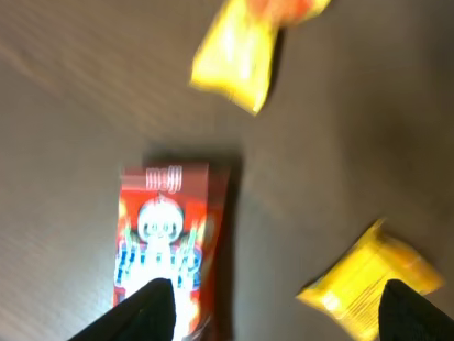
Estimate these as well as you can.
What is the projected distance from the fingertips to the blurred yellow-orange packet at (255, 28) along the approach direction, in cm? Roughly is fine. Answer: 21
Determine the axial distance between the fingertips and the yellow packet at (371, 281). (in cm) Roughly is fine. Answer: 12
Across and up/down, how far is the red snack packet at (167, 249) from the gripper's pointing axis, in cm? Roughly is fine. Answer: 7 to the left / 8 down
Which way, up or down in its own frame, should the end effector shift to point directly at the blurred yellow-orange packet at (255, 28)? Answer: up
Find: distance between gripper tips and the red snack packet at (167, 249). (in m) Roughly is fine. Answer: 0.15
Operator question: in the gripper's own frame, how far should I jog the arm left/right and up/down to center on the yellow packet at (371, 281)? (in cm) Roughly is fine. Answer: 7 to the right / 11 down
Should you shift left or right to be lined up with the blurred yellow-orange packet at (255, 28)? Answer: left
